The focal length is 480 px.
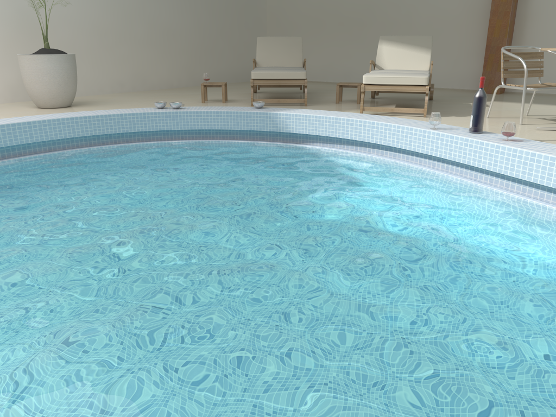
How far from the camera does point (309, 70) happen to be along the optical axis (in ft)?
32.7

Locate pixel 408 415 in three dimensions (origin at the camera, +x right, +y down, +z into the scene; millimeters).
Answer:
(378, 600, 1399)

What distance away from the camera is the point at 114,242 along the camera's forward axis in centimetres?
262

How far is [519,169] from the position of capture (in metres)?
3.32

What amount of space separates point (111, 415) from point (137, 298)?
0.69 m

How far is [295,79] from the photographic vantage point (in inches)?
241

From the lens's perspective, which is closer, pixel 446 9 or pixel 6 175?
pixel 6 175

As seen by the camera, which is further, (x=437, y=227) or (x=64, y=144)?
(x=64, y=144)

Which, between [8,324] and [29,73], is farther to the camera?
[29,73]

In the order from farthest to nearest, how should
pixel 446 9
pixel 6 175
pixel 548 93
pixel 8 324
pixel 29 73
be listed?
pixel 446 9
pixel 548 93
pixel 29 73
pixel 6 175
pixel 8 324

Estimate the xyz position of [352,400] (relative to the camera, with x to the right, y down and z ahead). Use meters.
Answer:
(0.23, 0.58, 1.45)

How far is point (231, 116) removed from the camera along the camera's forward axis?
5.21 m

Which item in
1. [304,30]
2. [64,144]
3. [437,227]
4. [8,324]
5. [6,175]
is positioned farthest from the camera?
[304,30]

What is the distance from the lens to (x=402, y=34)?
8567 mm

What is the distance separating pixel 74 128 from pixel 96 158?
54cm

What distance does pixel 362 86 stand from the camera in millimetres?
5319

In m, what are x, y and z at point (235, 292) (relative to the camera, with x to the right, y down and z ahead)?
(-0.18, 0.36, 2.09)

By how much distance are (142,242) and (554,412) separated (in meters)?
2.01

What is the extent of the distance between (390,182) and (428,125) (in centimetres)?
85

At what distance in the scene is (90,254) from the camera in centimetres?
246

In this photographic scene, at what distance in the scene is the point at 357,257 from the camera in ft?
7.96

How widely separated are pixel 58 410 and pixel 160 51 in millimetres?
7814

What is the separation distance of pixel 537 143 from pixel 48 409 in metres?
3.44
